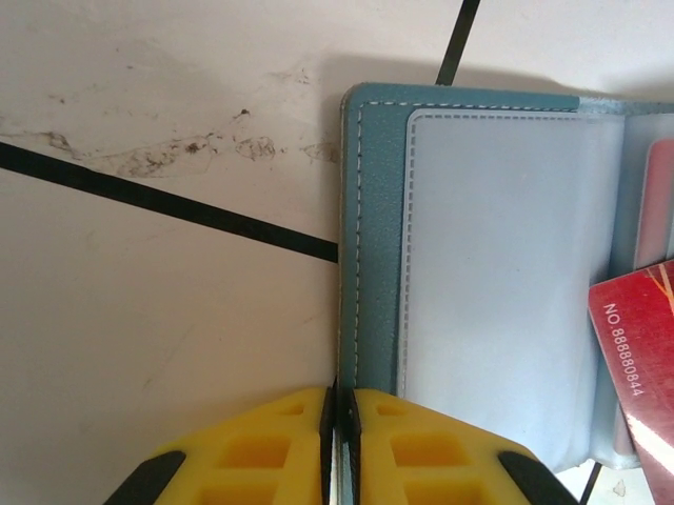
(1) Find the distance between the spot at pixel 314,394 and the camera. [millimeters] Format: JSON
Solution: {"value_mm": 85}
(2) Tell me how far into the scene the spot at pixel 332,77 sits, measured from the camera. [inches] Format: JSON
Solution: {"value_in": 3}
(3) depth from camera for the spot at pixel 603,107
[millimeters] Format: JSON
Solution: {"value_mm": 99}
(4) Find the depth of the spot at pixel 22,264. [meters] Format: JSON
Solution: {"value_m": 0.07}
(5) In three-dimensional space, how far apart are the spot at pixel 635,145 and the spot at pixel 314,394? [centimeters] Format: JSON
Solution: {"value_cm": 10}
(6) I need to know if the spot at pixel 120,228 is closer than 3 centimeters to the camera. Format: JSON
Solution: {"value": false}
